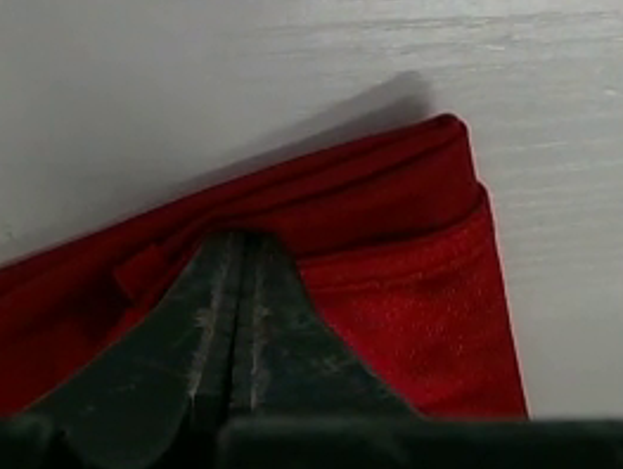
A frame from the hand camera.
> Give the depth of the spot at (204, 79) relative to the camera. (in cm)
Maybe 14.0 cm.
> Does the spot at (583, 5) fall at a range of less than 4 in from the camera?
nope
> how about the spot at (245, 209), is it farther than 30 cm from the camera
nope
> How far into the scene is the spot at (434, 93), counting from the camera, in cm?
15.1 cm, roughly.
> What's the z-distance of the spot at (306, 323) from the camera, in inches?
Close to 4.1 in.
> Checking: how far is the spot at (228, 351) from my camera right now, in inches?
Roughly 3.8 in from the viewpoint.
